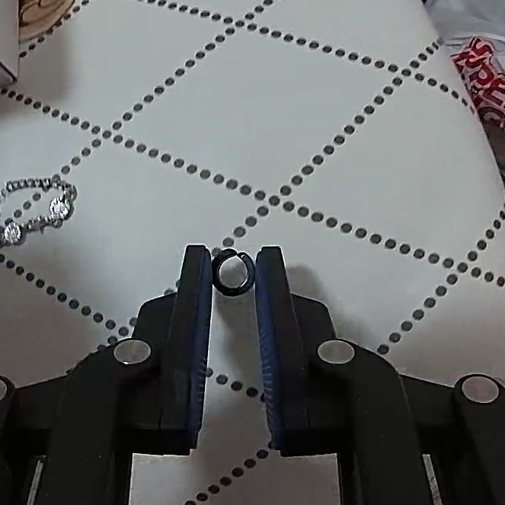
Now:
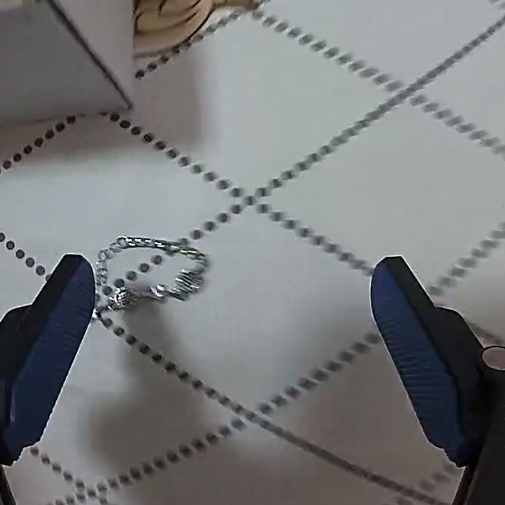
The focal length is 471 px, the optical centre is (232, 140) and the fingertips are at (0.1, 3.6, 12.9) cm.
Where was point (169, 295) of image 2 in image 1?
[46, 224]
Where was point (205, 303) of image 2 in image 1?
[74, 227]
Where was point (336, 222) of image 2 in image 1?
[181, 140]
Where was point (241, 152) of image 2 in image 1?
[99, 97]
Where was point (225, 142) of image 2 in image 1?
[86, 92]
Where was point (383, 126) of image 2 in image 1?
[219, 53]
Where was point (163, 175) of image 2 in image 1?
[40, 128]
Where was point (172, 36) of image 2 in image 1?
[47, 21]
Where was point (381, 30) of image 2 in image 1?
out of view
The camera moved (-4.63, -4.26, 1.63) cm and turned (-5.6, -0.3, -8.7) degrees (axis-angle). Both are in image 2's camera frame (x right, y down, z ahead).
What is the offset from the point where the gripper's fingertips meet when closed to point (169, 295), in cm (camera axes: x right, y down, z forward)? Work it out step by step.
Same point in image 1: (46, 224)
Lens distortion: significant, but it mostly cancels in the depth
With the camera's turn undone = (46, 224) rotated by (5.6, 0.3, 8.7) degrees = (44, 149)
Disparity in y = 149 − 295 = -146 px
Pixels from centre = 149 − 140 = 9 px
Depth = (focal length × move down − pixels from centre × move ahead) ÷ disparity = (471 × (-4.26) − 9 × 1.63) ÷ (-146) = (-2006.46 − 14.67) ÷ (-146) = -2021.13 ÷ (-146) = 13.8 cm
Right of the camera ≈ -1.9 cm
Down from the camera ≈ 4.7 cm
From the fingertips = (right, down, depth) − fingertips = (-1.9, 4.7, 13.8) − (0.1, 3.6, 12.9) = (-2.0, 1.1, 0.9) cm
Between the fingers? maybe
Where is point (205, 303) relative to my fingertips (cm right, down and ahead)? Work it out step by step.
Same point in image 1: (74, 227)
Lens distortion: small
With the camera's turn undone = (74, 227) rotated by (5.6, 0.3, 8.7) degrees = (71, 156)
Disparity in y = 156 − 303 = -147 px
Pixels from centre = 156 − 140 = 16 px
Depth = (focal length × move down − pixels from centre × move ahead) ÷ disparity = (471 × (-4.26) − 16 × 1.63) ÷ (-147) = (-2006.46 − 26.08) ÷ (-147) = -2032.54 ÷ (-147) = 13.8 cm
Right of the camera ≈ -0.8 cm
Down from the camera ≈ 5.0 cm
From the fingertips = (right, down, depth) − fingertips = (-0.8, 5.0, 13.8) − (0.1, 3.6, 12.9) = (-0.9, 1.4, 0.9) cm
Between the fingers? maybe
